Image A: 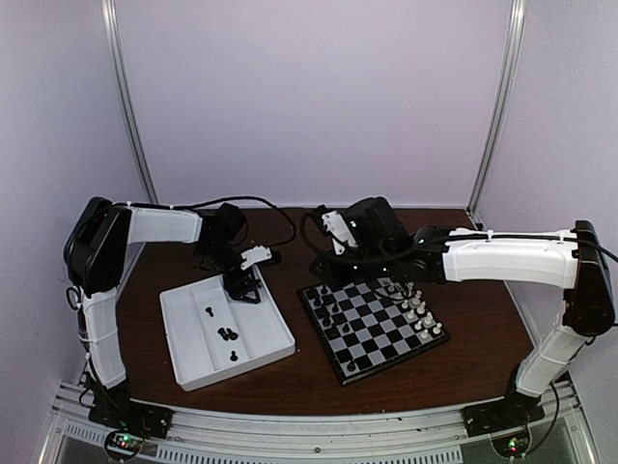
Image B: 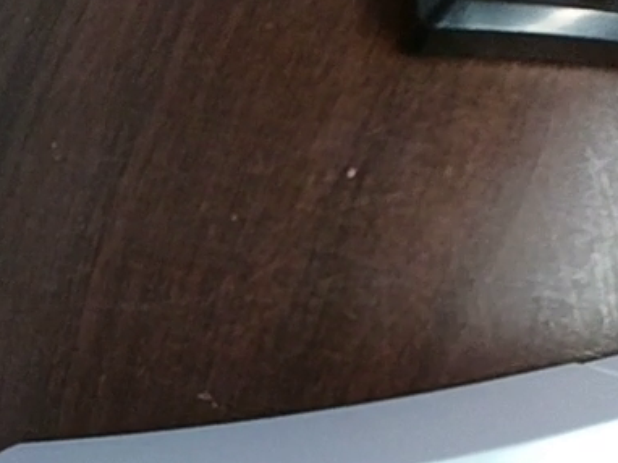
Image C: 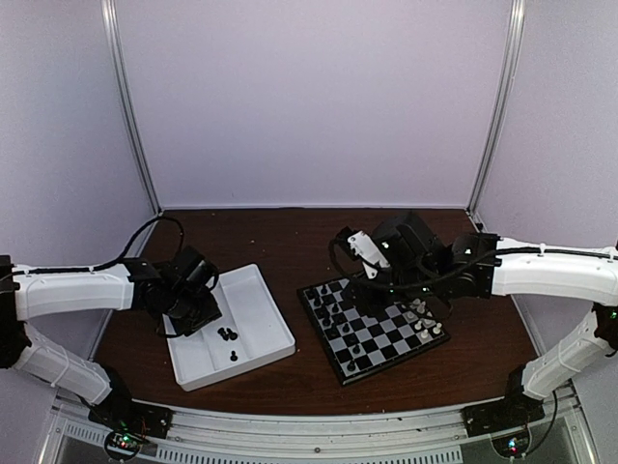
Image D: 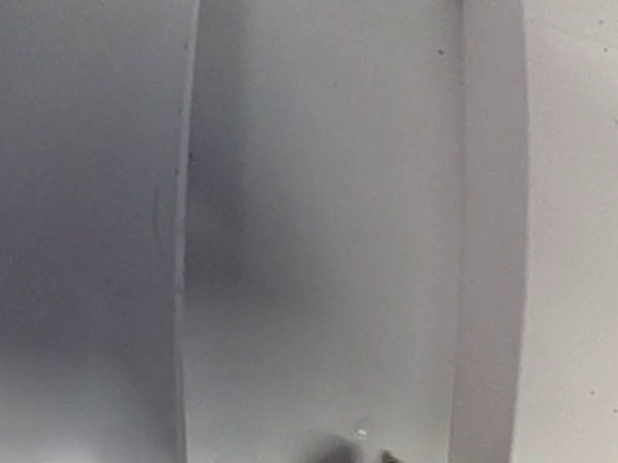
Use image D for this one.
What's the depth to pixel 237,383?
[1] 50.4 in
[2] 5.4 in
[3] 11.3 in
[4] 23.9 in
2

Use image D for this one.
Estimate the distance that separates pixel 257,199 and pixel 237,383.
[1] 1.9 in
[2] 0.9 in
1

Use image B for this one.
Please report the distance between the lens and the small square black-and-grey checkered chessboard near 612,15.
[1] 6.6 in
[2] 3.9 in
2

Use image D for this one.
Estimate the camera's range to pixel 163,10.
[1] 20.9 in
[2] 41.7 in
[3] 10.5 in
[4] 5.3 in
4

